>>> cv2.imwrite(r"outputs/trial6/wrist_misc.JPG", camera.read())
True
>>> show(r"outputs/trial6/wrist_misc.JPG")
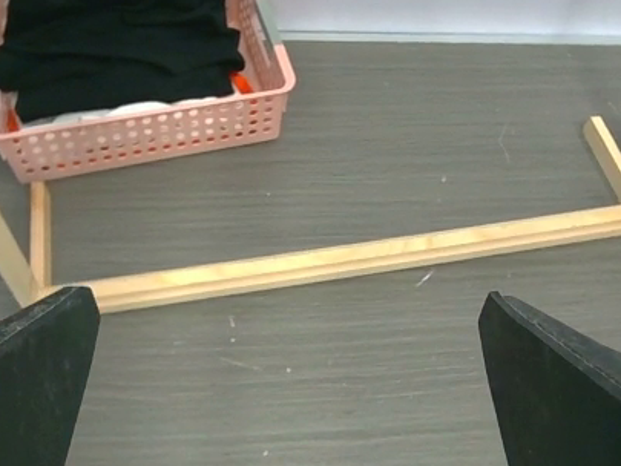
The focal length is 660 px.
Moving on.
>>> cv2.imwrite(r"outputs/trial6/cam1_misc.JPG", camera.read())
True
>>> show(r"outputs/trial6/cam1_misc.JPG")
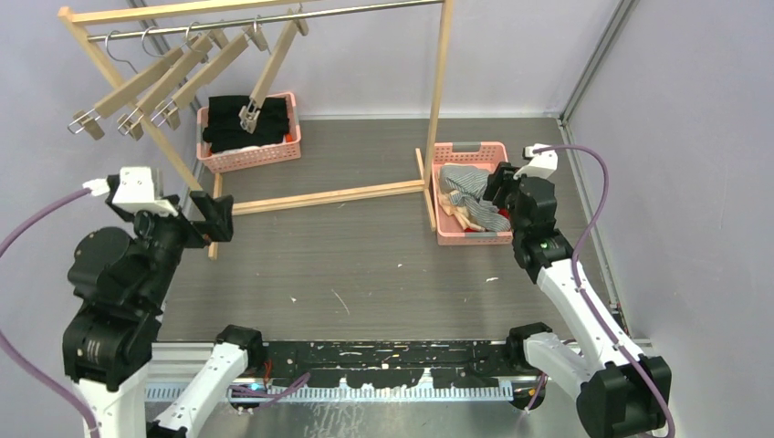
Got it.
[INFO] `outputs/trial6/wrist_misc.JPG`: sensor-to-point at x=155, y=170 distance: 0.679 m
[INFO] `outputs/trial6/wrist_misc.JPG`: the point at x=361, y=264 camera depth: 0.614 m
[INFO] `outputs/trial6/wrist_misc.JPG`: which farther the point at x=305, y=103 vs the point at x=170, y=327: the point at x=305, y=103
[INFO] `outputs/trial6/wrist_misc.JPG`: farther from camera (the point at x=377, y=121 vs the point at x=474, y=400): the point at x=377, y=121
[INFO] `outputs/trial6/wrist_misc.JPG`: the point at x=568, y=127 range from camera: 0.759 m
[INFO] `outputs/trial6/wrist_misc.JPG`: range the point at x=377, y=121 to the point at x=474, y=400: 0.323 m
